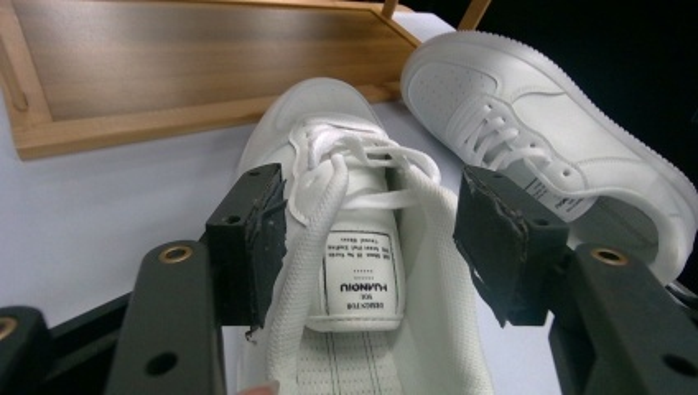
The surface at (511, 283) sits 0.082 m from the camera.
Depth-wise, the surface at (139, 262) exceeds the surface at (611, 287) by 0.124 m.
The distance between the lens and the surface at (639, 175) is 0.254 m.
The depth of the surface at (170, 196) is 0.220 m.
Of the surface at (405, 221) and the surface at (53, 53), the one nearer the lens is the surface at (405, 221).
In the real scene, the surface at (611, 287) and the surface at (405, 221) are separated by 0.122 m, point to point.
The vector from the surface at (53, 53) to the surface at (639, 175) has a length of 0.442 m.
